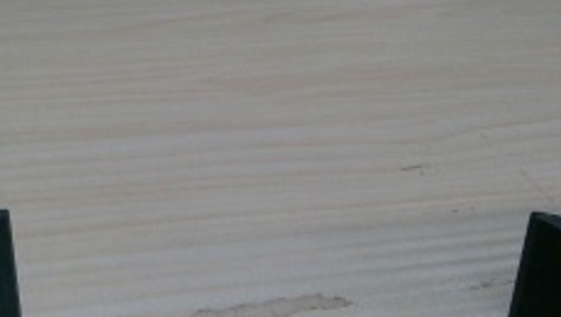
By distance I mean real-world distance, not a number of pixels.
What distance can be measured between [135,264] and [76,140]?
71 mm

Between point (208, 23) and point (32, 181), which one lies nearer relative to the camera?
point (32, 181)

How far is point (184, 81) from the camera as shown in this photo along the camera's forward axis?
251mm

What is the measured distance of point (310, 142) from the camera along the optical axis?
0.732 ft

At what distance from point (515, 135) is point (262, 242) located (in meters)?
0.14

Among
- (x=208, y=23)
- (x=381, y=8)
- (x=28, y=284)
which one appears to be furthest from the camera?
(x=381, y=8)

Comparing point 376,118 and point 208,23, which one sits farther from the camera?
point 208,23

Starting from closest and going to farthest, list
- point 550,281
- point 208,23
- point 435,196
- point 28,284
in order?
point 550,281 < point 28,284 < point 435,196 < point 208,23

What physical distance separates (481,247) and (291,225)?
6.4 cm

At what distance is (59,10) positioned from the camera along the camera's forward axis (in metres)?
0.30

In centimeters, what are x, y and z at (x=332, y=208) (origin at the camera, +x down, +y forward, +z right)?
(1.8, 19.2, 1.8)

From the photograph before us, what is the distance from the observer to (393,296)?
163 mm

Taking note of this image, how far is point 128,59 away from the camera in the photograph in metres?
0.26

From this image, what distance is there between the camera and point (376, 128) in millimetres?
238

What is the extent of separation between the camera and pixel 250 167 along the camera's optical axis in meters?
0.20

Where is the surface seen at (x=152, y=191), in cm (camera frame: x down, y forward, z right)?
(1.2, 18.7, -4.6)

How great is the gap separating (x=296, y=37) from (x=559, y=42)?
0.16 m

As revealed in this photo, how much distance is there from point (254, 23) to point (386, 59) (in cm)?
7.9

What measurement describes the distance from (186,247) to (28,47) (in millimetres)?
161

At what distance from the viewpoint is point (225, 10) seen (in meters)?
0.32

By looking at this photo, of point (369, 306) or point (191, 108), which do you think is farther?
point (191, 108)

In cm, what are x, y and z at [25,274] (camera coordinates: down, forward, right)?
(3.5, 15.0, -7.7)

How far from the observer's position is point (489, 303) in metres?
0.17
